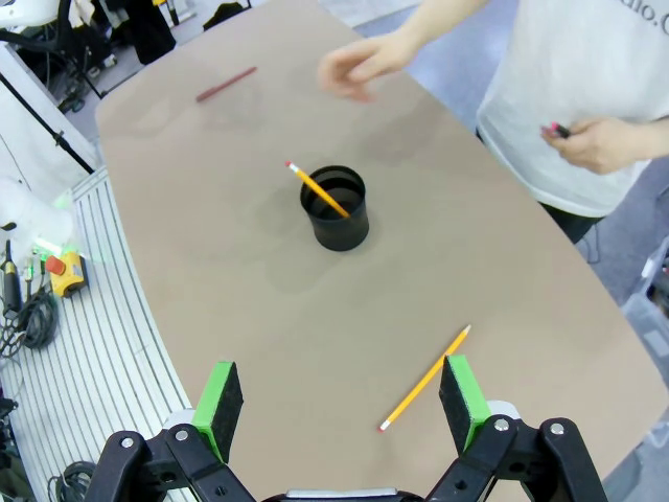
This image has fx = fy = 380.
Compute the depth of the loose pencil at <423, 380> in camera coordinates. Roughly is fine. ~462 millimetres
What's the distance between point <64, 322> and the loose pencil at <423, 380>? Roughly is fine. ~784 millimetres
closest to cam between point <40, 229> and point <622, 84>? point <622, 84>
